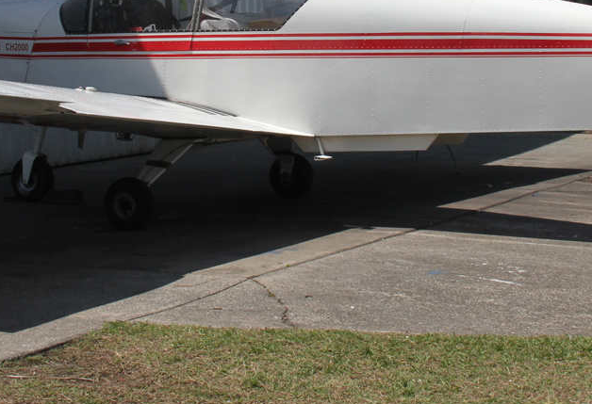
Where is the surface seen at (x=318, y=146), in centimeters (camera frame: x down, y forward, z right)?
(-44, 813, 17)

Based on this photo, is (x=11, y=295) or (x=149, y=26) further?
(x=149, y=26)

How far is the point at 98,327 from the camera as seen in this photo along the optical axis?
5468 mm

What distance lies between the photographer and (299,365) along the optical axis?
4818mm

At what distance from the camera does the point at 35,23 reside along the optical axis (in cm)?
914

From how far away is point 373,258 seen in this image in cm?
721

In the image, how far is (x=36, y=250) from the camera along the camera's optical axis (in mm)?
7481

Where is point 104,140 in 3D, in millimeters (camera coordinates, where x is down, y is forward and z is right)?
(-752, 12567, -2334)

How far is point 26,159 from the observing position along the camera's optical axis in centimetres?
882

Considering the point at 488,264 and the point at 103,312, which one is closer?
the point at 103,312

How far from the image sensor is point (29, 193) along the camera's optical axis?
369 inches

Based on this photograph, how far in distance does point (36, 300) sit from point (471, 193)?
17.2 ft

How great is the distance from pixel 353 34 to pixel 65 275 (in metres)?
2.82

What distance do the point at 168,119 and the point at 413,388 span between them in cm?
355

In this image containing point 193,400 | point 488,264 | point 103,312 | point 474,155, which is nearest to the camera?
point 193,400

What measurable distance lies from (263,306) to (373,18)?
111 inches

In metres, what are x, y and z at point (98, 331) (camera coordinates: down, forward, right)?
(0.65, 5.34, -1.00)

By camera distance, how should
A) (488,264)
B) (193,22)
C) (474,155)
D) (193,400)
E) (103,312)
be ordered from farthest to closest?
(474,155) → (193,22) → (488,264) → (103,312) → (193,400)

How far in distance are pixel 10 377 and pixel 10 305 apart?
1.35 meters

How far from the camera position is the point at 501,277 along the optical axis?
665cm

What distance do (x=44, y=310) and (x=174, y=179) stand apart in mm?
5164

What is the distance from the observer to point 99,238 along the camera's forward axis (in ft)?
26.0

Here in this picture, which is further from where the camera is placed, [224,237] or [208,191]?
[208,191]
